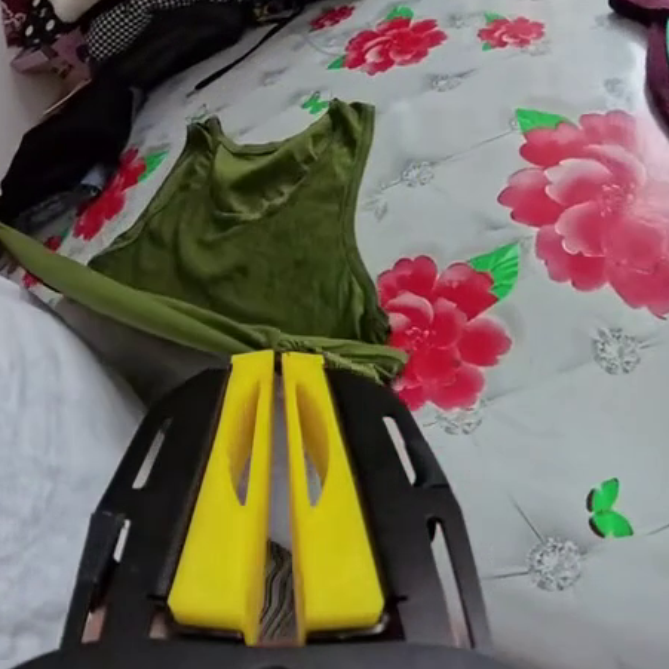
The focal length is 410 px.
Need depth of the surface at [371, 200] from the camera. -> Approximately 0.440 meters.
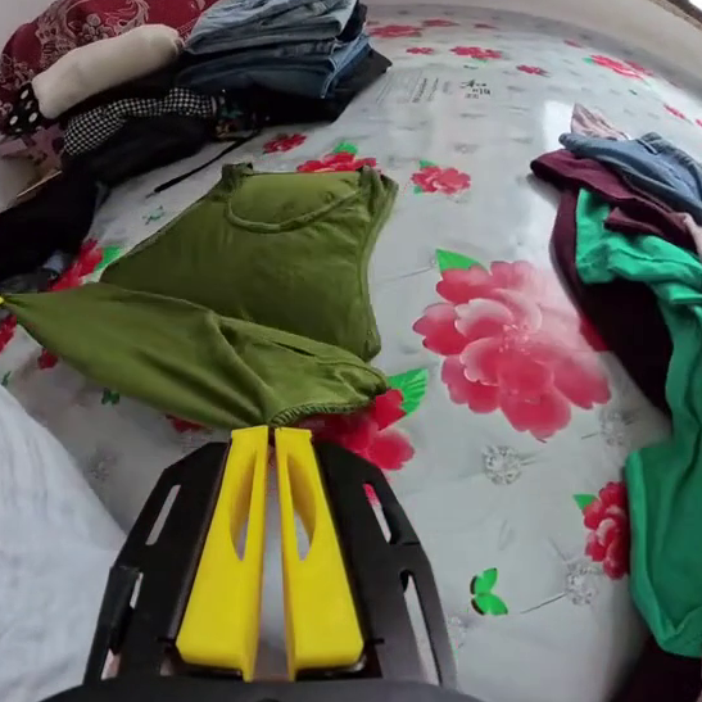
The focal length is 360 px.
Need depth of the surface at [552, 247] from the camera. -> Approximately 0.459 meters.
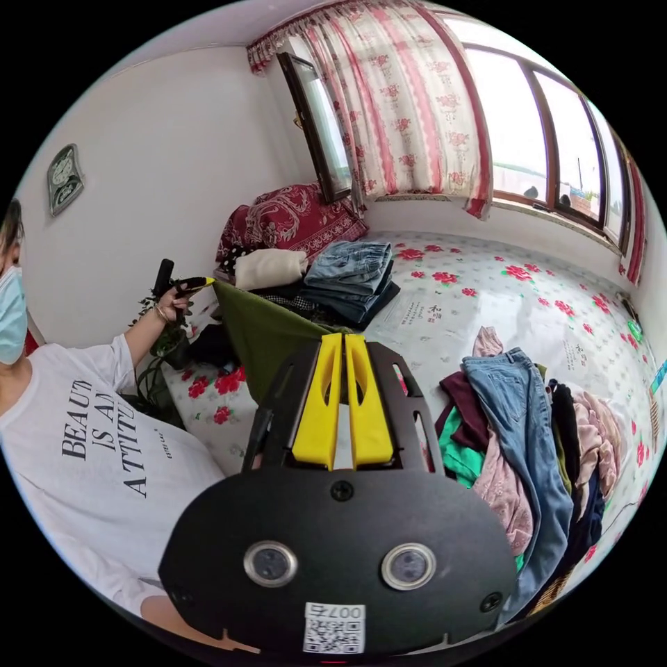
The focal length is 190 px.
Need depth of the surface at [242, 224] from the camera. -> Approximately 1.300 meters.
